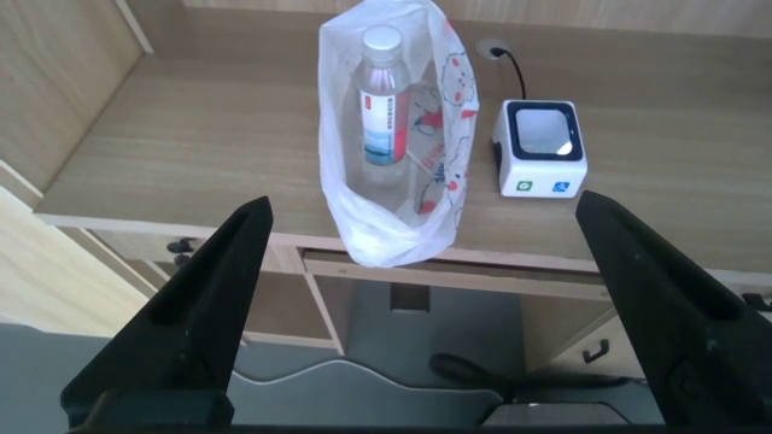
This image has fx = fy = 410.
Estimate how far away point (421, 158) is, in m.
0.533
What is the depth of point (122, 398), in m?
0.064
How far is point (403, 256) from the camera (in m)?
0.429
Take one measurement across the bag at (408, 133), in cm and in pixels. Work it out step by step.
True size ≈ 16.9 cm
Endpoints: (320, 133), (473, 133)
Apparent size = 473 - 320 = 153 px
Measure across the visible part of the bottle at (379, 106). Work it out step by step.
True size ≈ 4.8 cm
Endpoints: (361, 106), (408, 106)
Apparent size = 408 - 361 = 47 px
